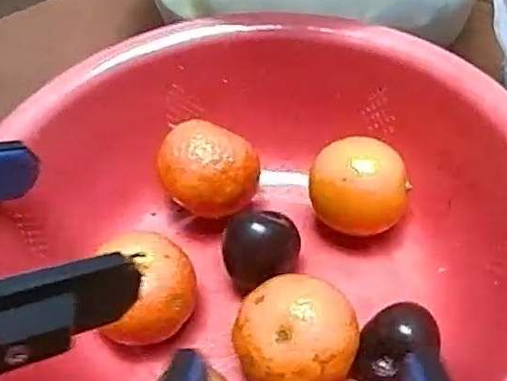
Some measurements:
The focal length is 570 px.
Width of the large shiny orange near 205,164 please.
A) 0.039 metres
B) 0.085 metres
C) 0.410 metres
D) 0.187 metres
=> A)
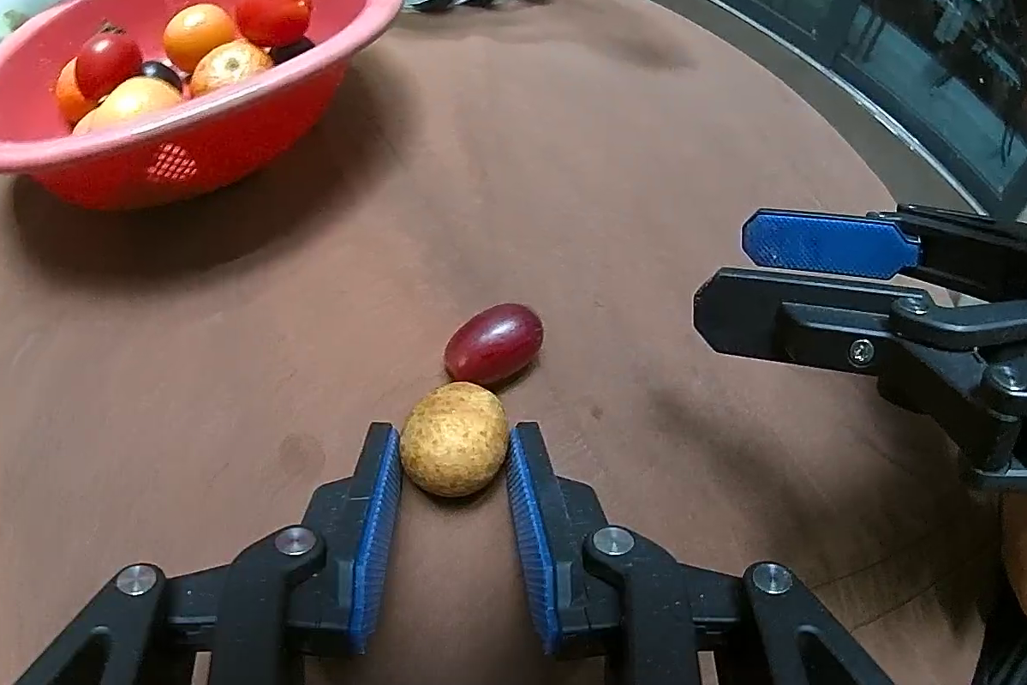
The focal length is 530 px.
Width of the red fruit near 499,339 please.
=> 0.019 metres
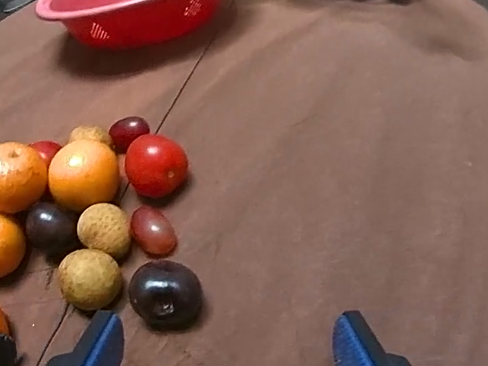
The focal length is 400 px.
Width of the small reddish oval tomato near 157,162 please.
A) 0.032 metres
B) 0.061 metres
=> A)
